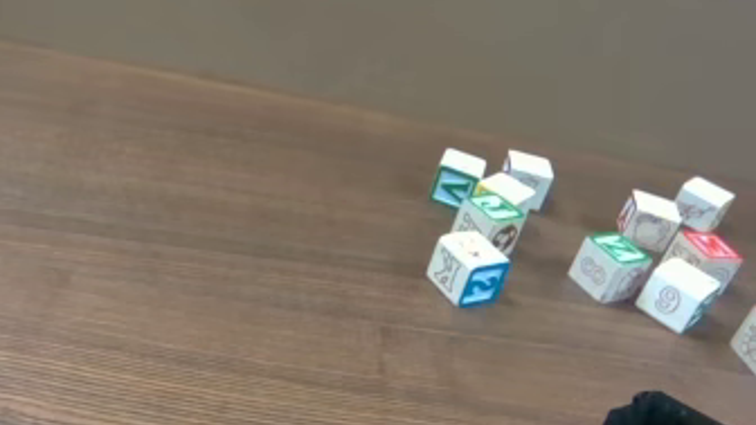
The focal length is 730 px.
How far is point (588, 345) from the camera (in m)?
0.406
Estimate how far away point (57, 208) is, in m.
0.423
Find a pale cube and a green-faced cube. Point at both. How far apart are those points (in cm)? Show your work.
Pale cube: pixel (466, 273), depth: about 40.2 cm
Green-faced cube: pixel (613, 261), depth: about 43.6 cm
Gap across the image: about 9.7 cm
Depth gap = 43.6 - 40.2 = 3.4 cm
Distance = sqrt(gap across the image^2 + depth gap^2) = sqrt(9.7^2 + 3.4^2) = 10.3 cm
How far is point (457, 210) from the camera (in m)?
0.508
